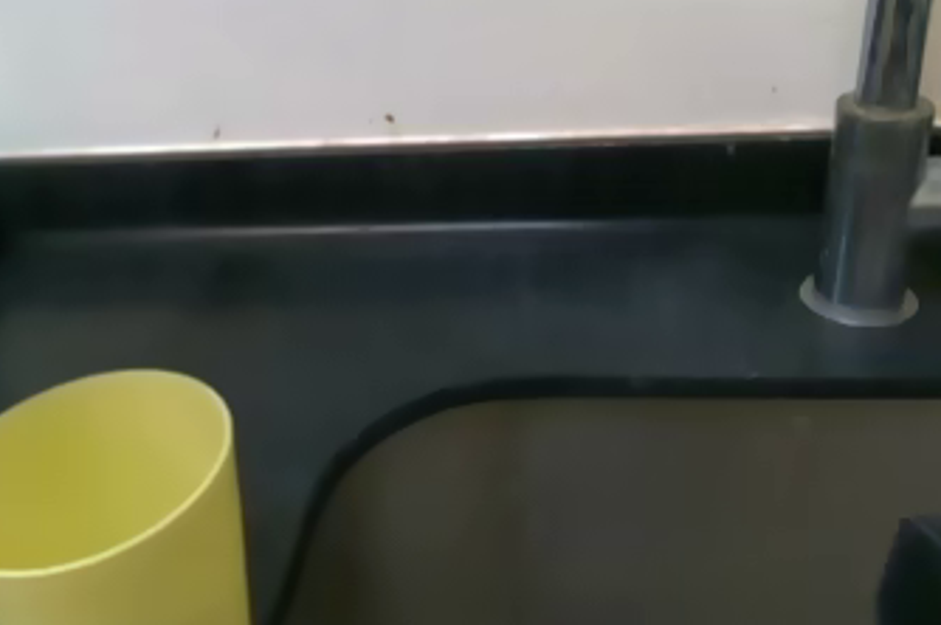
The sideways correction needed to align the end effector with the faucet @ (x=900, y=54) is 6.7 in right.
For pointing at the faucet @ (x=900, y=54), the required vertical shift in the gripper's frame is down.
